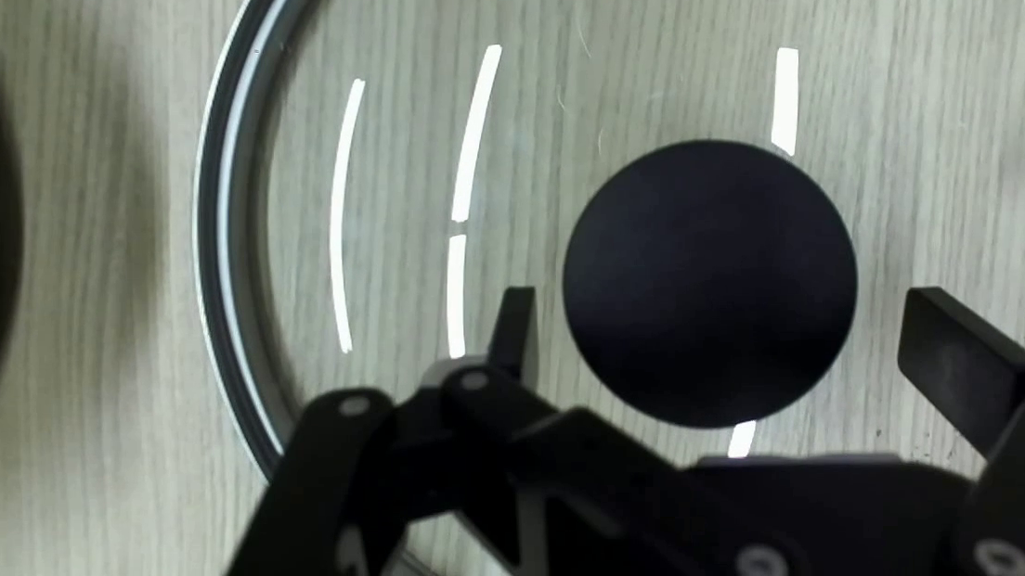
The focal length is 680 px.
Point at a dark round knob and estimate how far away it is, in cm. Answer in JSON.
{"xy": [711, 275], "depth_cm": 13.8}
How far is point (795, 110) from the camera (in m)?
0.191
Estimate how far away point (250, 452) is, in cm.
19.6
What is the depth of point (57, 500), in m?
0.212
